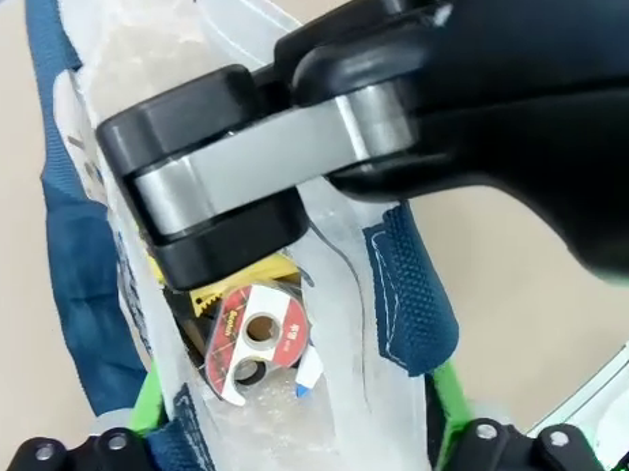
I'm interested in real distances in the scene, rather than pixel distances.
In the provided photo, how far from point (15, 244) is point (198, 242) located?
35.8 cm

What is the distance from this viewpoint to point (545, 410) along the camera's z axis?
0.438m

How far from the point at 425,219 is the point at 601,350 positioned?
251mm

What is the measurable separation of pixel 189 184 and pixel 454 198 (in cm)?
37.9

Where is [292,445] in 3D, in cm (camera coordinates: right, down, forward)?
(-1.7, 17.3, 38.1)

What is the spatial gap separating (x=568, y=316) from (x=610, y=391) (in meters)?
0.294

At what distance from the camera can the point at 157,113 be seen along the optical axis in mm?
67

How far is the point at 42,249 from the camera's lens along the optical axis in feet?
1.164

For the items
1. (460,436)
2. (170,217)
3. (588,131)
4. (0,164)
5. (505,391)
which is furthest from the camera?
(505,391)

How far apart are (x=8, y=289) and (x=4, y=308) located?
0.65 inches

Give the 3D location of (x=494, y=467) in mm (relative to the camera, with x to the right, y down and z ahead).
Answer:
(37, 47, 88)

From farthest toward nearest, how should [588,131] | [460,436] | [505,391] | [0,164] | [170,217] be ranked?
[505,391] → [0,164] → [460,436] → [170,217] → [588,131]

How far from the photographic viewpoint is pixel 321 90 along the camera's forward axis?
0.067 meters

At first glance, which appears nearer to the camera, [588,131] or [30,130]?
[588,131]

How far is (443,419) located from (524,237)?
14.50 inches

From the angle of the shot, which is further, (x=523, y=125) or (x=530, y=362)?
(x=530, y=362)

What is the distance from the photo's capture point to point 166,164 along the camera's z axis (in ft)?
0.220

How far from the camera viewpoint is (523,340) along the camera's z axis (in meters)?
0.432

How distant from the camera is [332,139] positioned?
0.068 m

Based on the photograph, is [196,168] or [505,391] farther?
[505,391]

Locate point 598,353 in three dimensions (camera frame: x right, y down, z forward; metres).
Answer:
(0.301, 0.121, 0.451)

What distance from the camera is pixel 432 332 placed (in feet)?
0.369

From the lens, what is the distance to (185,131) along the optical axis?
0.222 ft
